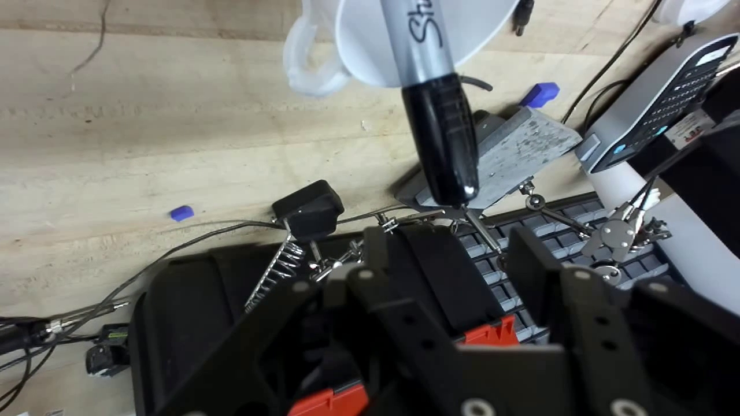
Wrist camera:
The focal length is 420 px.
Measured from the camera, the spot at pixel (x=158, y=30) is 200 millimetres away.
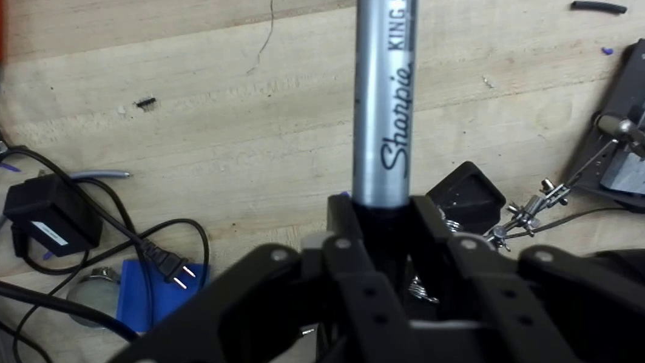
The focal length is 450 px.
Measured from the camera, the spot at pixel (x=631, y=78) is 385 millimetres away.
